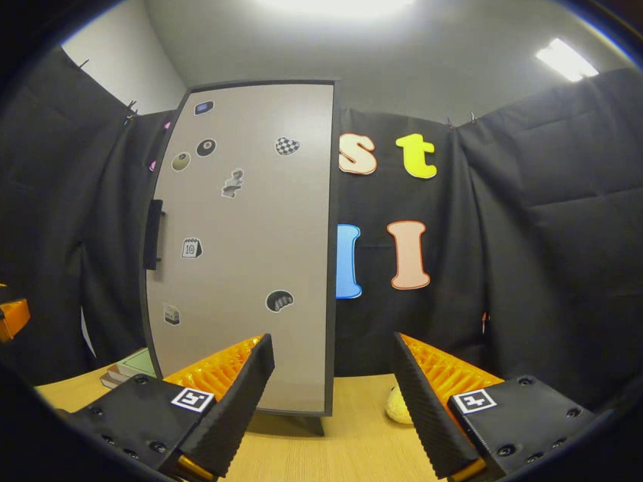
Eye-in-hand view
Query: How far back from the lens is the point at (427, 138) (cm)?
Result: roughly 99 cm
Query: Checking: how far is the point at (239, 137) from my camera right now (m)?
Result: roughly 0.42 m
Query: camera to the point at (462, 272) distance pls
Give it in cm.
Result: roughly 82 cm
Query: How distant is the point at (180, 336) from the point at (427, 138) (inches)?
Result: roughly 49 in
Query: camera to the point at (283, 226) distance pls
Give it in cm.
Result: roughly 40 cm
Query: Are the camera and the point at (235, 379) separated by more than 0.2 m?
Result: no
